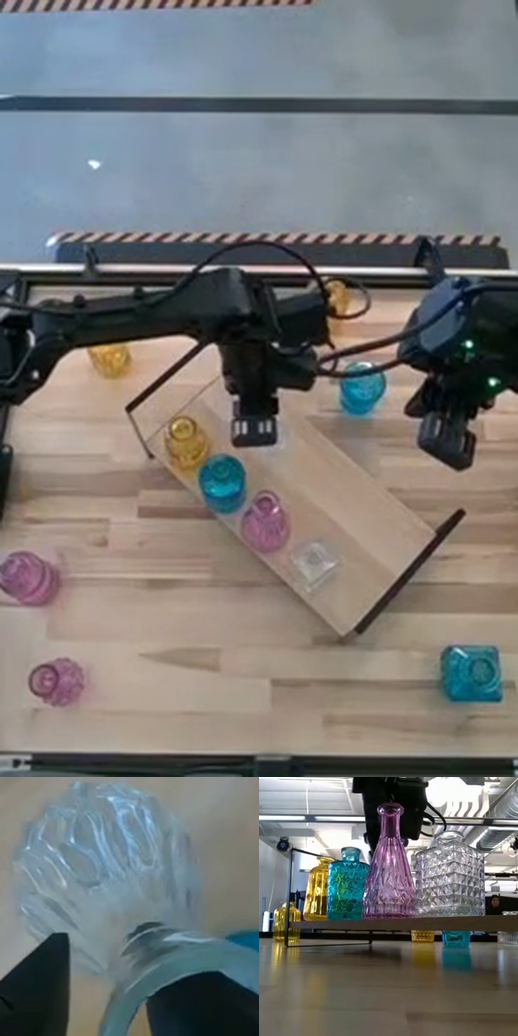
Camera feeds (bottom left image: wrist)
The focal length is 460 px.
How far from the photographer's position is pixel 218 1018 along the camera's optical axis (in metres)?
0.07

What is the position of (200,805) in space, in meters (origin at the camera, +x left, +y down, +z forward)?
(-0.030, -0.043, 0.199)

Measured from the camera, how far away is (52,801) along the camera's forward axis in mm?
180

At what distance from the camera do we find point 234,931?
21.9 cm

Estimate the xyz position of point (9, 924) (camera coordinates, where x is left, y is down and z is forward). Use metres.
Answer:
(0.051, 0.007, 0.188)

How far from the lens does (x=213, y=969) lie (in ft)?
0.29

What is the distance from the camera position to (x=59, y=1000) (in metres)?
0.08

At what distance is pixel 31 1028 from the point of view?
0.06m

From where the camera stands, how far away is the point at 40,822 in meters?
0.18

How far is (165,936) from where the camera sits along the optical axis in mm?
106

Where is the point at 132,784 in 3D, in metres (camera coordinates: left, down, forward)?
(-0.001, -0.050, 0.188)

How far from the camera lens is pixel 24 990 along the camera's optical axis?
7.4 cm
